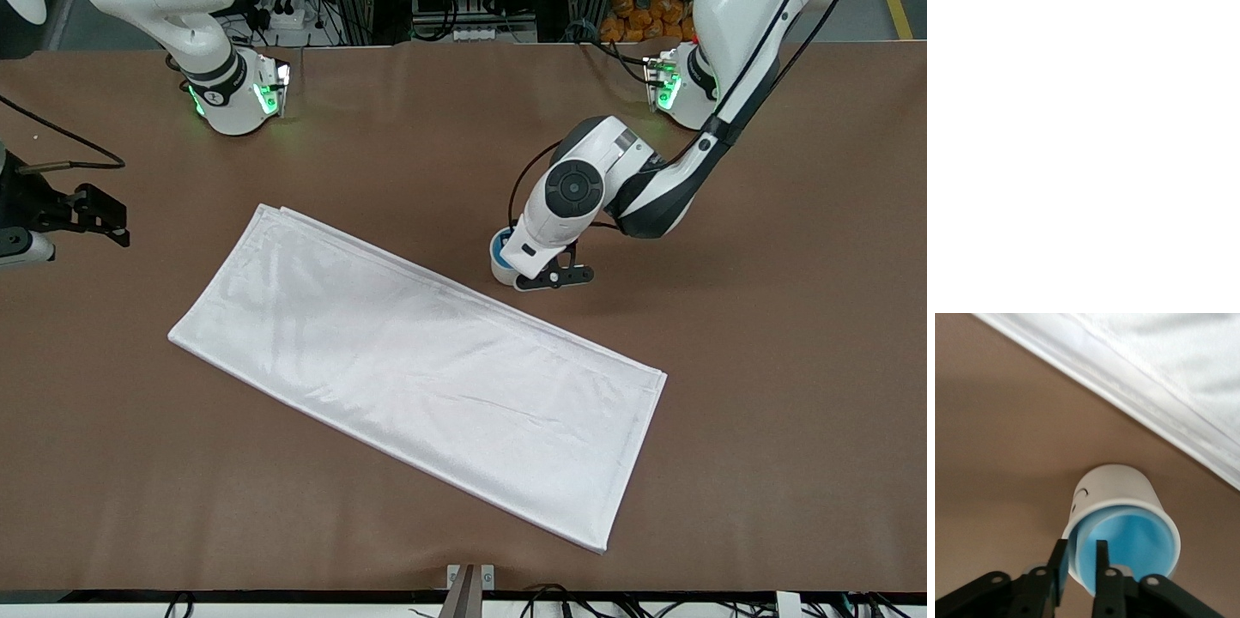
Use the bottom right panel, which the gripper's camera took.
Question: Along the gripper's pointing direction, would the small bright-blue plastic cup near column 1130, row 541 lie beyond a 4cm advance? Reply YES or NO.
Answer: YES.

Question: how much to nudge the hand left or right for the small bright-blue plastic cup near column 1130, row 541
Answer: Estimate: 4.4cm to the right.

